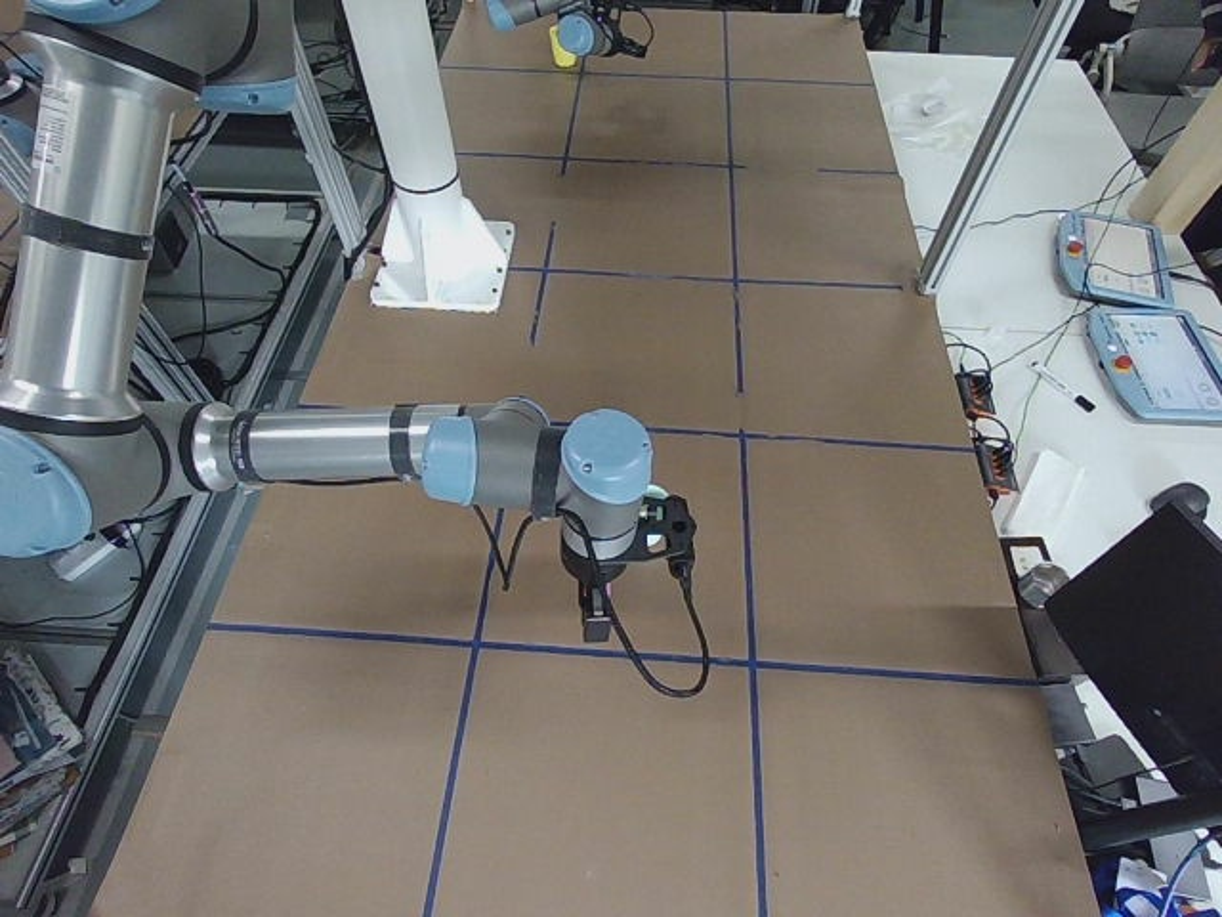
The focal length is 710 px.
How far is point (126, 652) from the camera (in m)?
1.748
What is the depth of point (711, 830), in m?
0.887
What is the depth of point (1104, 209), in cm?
176.2
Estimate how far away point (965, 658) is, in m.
1.011
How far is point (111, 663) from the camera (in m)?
1.724
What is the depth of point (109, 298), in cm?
57.7
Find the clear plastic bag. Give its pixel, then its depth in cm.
(932, 119), 194.9 cm
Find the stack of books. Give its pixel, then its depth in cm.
(41, 742), 152.3 cm
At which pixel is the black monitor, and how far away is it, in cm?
(1148, 616), 82.1 cm
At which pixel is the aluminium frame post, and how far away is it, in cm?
(1049, 35), 101.8 cm
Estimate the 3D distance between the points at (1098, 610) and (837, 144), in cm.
130.2
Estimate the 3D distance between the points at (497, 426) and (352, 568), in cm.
60.9
